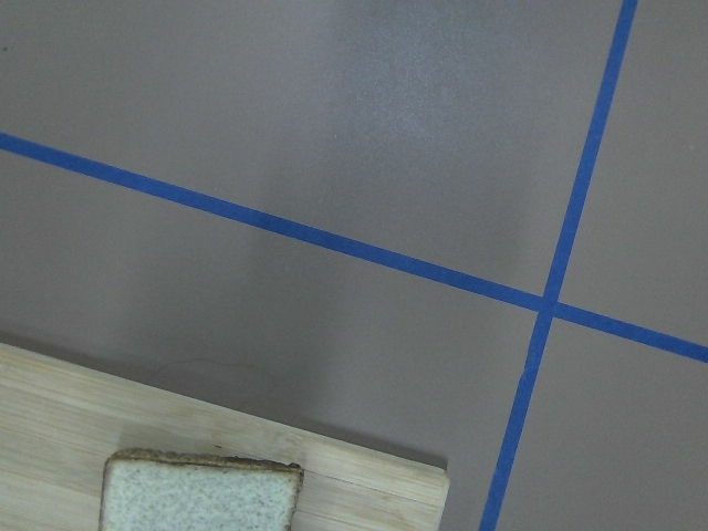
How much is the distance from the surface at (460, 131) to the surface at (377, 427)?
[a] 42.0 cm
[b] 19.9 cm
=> b
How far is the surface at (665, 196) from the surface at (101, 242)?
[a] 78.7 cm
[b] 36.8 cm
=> b
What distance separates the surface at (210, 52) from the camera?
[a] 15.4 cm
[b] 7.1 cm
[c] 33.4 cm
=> c
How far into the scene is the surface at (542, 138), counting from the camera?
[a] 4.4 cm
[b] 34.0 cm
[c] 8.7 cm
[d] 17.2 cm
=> b
